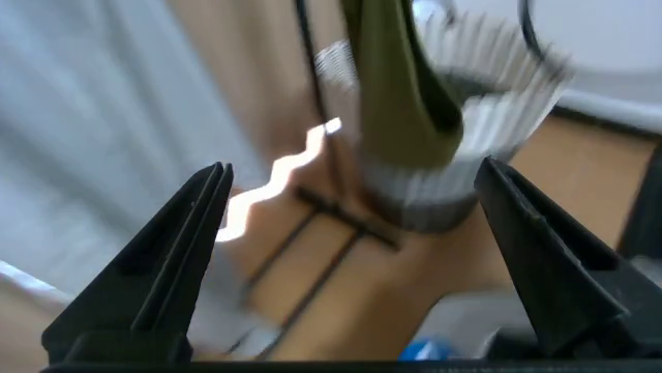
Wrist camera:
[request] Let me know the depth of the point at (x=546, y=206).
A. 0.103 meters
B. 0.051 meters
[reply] A
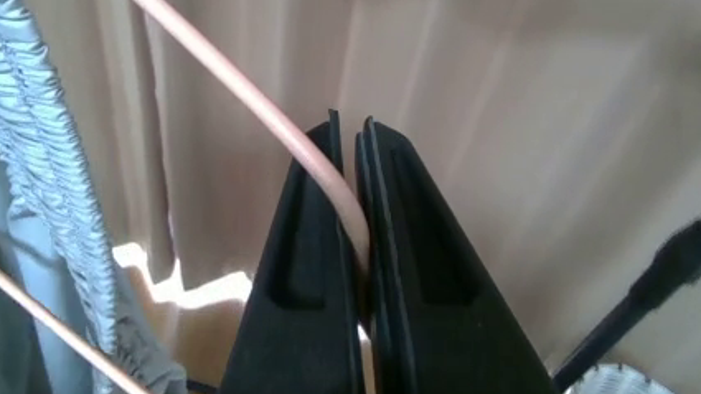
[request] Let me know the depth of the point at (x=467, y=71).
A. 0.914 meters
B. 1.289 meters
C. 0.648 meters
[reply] C
